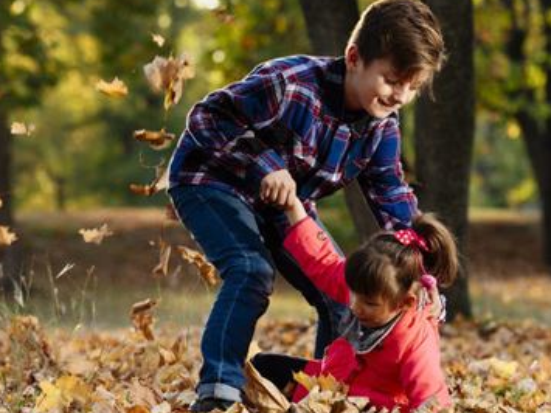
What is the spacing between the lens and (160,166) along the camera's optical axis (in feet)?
17.2

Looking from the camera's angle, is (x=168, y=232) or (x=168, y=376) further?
(x=168, y=232)

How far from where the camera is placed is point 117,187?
103ft

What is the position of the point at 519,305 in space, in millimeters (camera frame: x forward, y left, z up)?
(14018, -2849, -1153)

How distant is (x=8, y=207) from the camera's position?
16746 mm

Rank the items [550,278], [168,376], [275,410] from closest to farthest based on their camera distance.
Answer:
[275,410]
[168,376]
[550,278]

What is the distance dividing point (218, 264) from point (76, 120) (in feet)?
90.3

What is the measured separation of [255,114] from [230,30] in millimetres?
10153

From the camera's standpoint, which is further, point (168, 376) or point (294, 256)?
point (168, 376)

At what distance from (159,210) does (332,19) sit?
56.8 feet

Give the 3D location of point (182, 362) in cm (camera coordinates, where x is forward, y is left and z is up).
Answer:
(598, 46, -77)

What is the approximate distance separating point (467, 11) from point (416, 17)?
4398 mm

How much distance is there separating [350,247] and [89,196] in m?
15.8

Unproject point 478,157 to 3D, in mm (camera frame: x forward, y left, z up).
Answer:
(41396, -7027, 1689)

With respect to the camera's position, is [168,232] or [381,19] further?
[168,232]

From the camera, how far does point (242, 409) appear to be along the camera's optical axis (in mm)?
4267

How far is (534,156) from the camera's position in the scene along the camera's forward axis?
19.9 meters

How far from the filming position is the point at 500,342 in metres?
8.17

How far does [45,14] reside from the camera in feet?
93.4

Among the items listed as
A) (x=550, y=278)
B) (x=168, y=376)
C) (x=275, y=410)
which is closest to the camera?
(x=275, y=410)

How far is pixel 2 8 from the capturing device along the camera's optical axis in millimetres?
14972

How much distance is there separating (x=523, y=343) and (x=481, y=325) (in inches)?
37.9
